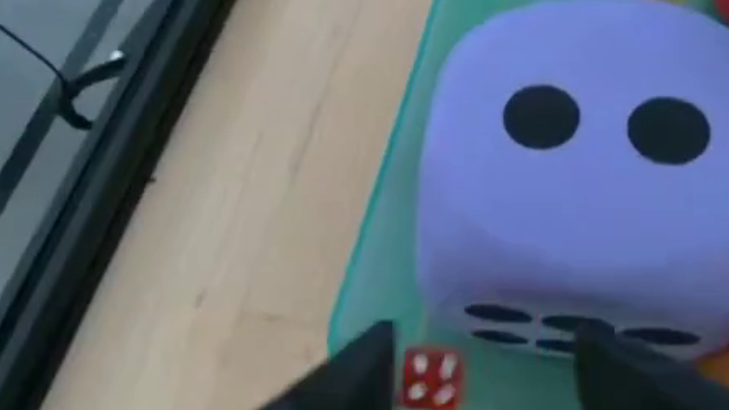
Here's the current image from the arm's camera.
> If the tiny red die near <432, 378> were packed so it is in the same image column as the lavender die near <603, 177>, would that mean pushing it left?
no
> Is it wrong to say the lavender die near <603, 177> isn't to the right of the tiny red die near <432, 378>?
yes
